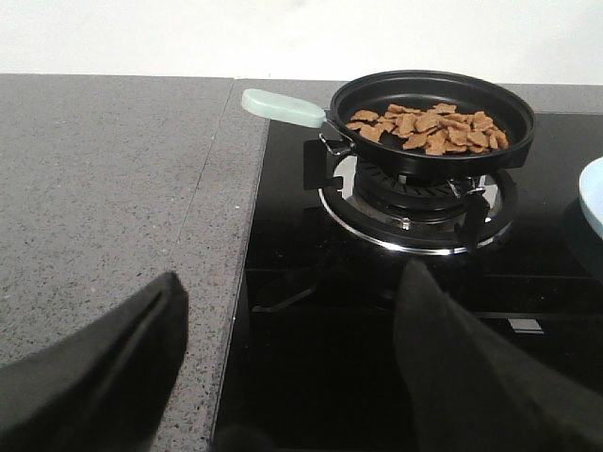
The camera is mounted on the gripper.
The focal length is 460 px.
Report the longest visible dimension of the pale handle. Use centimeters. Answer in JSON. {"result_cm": 6.3}
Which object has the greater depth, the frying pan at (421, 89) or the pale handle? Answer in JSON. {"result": "frying pan"}
